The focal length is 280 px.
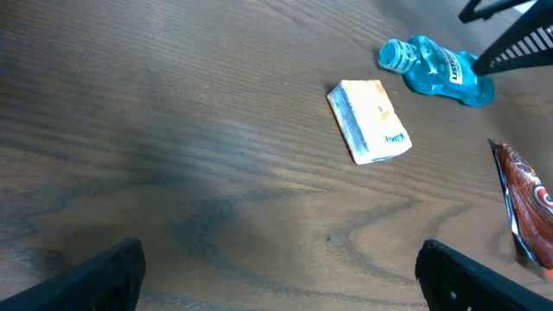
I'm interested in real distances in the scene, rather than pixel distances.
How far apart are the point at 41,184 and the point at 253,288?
0.128m

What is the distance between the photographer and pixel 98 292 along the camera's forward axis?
0.246ft

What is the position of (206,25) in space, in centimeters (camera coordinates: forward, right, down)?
(23.3, -6.0, -10.9)

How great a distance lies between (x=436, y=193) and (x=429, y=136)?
0.069m

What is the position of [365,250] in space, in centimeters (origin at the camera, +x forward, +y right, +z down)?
(21.5, 6.7, 7.2)

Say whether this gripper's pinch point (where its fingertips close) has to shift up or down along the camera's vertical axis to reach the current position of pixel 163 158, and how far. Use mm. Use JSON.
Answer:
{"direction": "up", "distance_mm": 32}

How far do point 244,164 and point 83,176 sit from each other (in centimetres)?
9.5

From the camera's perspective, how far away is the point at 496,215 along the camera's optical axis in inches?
12.22

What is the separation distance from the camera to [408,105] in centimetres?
31.8

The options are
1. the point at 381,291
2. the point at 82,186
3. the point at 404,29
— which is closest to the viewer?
the point at 82,186

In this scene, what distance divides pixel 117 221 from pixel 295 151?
13.0cm

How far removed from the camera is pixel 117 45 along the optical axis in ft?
0.629

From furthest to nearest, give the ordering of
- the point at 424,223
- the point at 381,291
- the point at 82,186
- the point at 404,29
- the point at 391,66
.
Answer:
the point at 404,29 → the point at 391,66 → the point at 424,223 → the point at 381,291 → the point at 82,186

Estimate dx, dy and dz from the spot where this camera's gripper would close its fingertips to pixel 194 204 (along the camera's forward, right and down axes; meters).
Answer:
(0.078, -0.051, -0.004)

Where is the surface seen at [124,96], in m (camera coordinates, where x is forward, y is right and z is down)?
(0.180, -0.099, -0.039)

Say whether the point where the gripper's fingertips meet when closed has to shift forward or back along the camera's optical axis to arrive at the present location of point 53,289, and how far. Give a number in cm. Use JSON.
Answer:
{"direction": "back", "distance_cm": 3.3}

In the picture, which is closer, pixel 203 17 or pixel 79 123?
pixel 79 123

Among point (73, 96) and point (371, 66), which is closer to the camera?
point (73, 96)

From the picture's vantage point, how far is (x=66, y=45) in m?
0.176

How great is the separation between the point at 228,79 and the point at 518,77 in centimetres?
56.0

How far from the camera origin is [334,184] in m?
0.227

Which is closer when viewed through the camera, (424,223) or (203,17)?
(203,17)

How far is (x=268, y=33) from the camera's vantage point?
10.32 inches

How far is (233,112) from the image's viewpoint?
0.211 meters

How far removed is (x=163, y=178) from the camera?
17.1cm

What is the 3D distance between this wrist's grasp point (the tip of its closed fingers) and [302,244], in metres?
0.104
